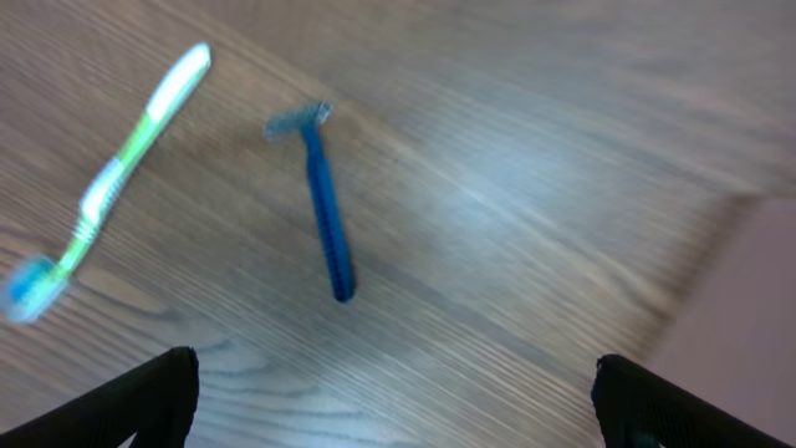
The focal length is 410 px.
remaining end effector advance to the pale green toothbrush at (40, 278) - 12 centimetres
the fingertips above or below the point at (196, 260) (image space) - below
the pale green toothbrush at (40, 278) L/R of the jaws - left
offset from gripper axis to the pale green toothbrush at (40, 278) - 21 centimetres to the left, 6 centimetres down
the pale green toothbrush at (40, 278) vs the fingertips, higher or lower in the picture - higher
